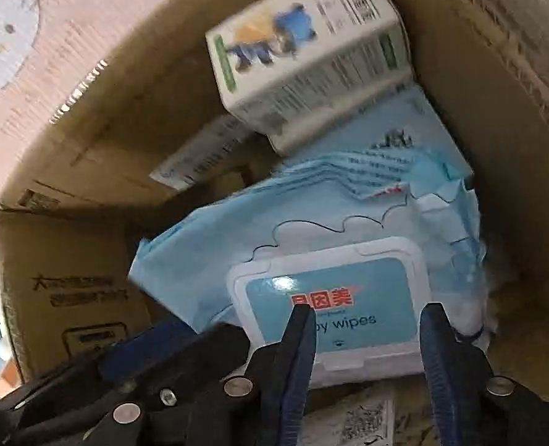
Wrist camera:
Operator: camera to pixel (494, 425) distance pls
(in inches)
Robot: Estimated at 2.5 inches.
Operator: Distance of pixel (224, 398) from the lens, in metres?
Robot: It's about 0.075 metres away.
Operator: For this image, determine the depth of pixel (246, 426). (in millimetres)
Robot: 70 millimetres, roughly.
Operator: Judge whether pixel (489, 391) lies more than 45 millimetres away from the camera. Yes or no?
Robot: yes
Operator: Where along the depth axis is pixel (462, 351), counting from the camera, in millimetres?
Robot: It's roughly 87 millimetres from the lens.
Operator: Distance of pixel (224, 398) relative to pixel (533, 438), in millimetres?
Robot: Roughly 65 millimetres.
